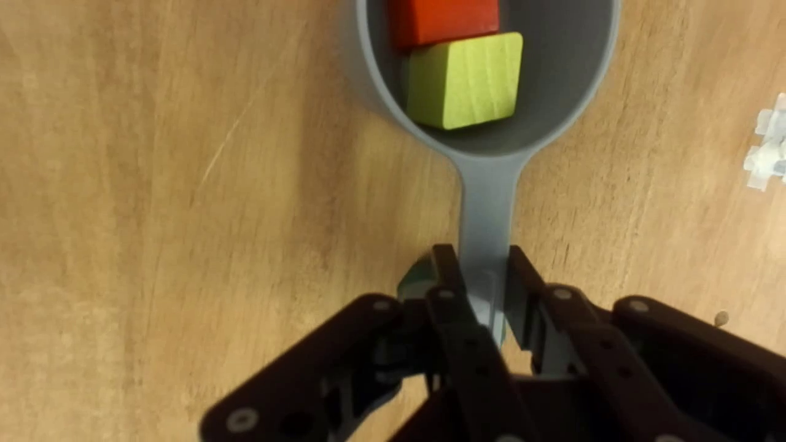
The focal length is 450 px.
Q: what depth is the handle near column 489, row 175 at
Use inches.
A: 6 in
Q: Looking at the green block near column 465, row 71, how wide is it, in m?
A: 0.03 m
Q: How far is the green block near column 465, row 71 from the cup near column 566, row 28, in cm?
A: 4 cm
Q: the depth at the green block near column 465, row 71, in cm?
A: 16 cm
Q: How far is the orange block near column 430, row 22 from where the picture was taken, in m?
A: 0.16 m
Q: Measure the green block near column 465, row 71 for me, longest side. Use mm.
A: 43 mm
